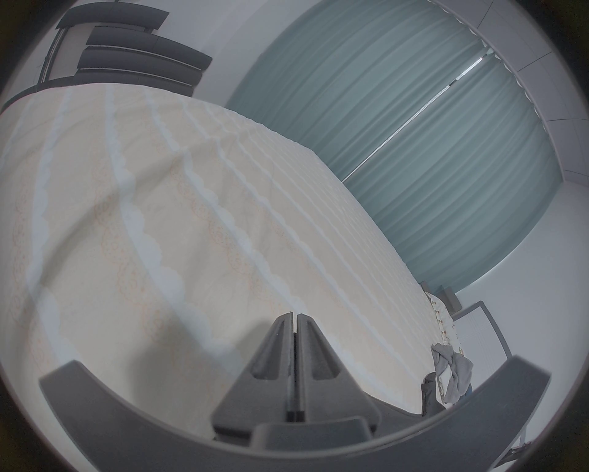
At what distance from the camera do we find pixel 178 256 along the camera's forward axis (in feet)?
0.315

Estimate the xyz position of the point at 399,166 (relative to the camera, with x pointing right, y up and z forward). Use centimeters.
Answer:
(93.7, 60.8, 117.2)

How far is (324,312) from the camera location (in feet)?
0.537

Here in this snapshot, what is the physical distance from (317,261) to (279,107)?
1.916m

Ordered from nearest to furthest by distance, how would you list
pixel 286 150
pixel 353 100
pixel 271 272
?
1. pixel 271 272
2. pixel 286 150
3. pixel 353 100

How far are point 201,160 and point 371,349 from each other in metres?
0.336

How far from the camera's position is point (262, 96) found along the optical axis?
1498 mm

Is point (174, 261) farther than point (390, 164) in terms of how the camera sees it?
No

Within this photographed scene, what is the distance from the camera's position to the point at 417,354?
10.76 inches

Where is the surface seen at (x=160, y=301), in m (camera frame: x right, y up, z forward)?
(-0.078, -0.038, 0.072)

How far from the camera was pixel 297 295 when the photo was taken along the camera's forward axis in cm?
15.3

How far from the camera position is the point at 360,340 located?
17.6 centimetres

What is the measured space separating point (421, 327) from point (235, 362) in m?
0.652

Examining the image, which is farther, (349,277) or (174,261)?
(349,277)

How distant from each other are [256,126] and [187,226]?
1.624 ft

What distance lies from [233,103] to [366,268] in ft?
8.056

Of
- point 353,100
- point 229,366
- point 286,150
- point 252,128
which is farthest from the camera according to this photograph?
point 353,100

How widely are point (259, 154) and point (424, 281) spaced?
79.01 inches

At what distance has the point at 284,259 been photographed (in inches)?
6.80

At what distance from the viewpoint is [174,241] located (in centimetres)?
9.9

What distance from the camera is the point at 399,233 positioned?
134.5 cm

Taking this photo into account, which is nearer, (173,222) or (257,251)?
(173,222)

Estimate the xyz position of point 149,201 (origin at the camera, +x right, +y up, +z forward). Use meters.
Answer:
(-0.115, 0.027, 0.098)
